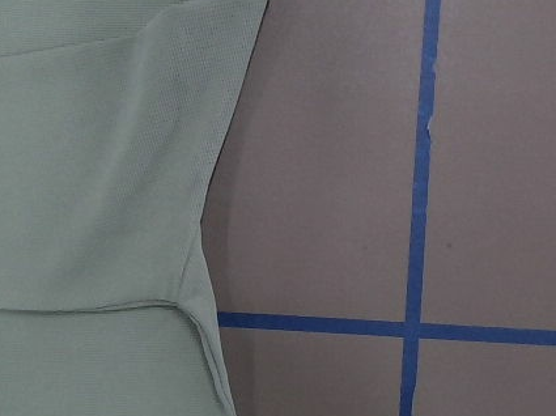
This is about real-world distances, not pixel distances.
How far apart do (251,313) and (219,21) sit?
0.629ft

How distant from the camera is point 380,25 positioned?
16.00 inches

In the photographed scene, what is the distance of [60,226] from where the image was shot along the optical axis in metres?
0.405

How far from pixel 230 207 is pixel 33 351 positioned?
0.526ft

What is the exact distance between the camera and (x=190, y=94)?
40.8 centimetres

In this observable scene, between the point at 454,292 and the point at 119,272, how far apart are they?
21.9cm

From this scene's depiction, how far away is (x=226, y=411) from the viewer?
38.5cm

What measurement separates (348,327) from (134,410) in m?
0.150

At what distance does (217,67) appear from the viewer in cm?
40.6

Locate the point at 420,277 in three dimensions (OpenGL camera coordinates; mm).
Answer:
(93, -46, -390)

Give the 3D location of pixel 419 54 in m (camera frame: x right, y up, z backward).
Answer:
(0.093, 0.101, -0.403)

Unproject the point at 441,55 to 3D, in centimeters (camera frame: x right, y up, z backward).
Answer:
(10.8, 10.0, -40.2)

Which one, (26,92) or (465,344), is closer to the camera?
(465,344)

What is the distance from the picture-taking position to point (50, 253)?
1.325 ft

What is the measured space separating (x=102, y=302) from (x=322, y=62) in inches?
8.45

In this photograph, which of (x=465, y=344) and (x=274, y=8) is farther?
(x=274, y=8)

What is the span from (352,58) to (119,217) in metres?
0.186

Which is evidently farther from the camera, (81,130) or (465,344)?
(81,130)

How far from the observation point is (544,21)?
39.9 centimetres

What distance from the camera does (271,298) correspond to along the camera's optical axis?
396 millimetres

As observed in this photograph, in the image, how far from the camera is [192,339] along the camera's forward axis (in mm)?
394
